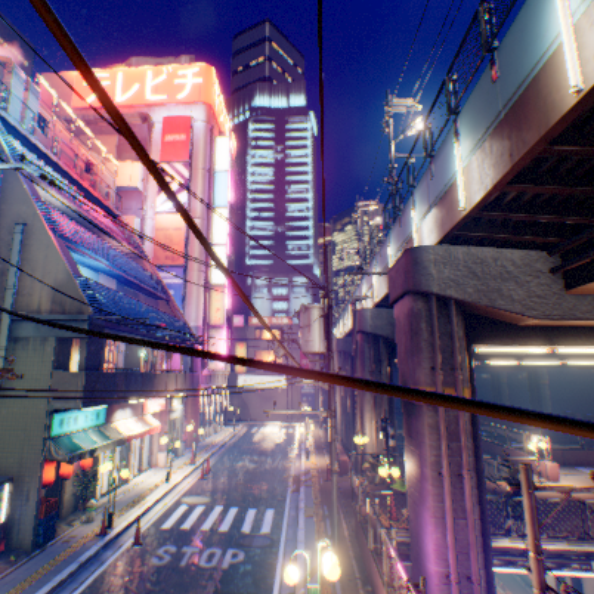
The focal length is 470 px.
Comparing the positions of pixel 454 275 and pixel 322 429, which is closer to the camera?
pixel 454 275

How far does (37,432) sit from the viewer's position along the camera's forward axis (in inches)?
603

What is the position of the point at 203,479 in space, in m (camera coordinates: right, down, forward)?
(-5.23, 9.74, 26.33)

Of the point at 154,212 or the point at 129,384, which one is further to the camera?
the point at 154,212

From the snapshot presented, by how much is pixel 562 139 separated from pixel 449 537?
10473mm

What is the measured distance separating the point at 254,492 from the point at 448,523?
12270 mm

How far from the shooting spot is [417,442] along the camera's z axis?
14948 mm

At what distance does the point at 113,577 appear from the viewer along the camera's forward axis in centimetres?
1368

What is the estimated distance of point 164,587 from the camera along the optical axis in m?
13.2

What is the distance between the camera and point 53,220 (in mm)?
17774

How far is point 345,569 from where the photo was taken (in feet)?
47.8

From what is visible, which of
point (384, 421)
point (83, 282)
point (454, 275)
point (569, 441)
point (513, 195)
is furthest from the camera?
point (569, 441)

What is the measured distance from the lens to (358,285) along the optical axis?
3512 cm

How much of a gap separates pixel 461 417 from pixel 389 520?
6184 millimetres

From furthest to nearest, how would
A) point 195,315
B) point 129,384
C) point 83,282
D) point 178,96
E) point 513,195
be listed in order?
point 178,96 > point 195,315 > point 129,384 > point 83,282 > point 513,195

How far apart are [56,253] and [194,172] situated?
24.9m

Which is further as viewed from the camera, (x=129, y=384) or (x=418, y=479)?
(x=129, y=384)

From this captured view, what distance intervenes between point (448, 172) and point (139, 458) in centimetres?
2210

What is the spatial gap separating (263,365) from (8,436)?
17.0 meters

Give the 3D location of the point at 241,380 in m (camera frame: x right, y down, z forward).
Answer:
(-7.38, 10.37, 61.41)

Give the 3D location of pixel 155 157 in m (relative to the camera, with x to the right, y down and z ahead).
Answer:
(-12.49, -12.38, 39.55)

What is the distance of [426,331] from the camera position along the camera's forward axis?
14815mm

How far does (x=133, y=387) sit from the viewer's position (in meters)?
20.2
